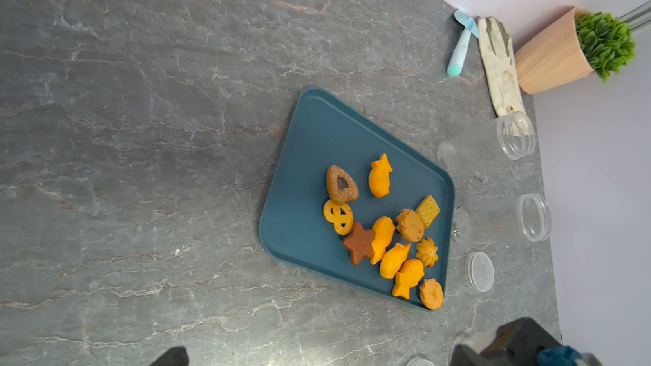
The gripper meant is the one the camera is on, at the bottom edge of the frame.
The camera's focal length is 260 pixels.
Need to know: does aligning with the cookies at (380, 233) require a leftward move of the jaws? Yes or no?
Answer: No
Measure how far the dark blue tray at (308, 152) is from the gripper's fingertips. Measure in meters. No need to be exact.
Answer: Around 0.27 m
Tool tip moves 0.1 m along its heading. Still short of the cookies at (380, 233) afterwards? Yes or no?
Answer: Yes
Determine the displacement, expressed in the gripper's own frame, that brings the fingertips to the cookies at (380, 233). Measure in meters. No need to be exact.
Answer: 0.09 m right, then 0.09 m down, then 0.24 m forward
